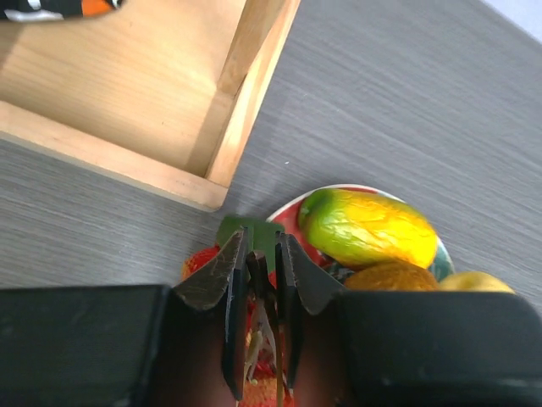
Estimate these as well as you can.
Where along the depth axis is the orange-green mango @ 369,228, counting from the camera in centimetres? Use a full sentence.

The z-distance from the camera to the orange-green mango @ 369,228 is 22 cm.

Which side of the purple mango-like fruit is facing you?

The mango-like fruit isn't purple; it's yellow and green with a touch of orange.

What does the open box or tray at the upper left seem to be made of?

Light-coloured wood

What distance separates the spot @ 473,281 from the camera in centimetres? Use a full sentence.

In this image, the depth of the spot @ 473,281 is roughly 25 cm.

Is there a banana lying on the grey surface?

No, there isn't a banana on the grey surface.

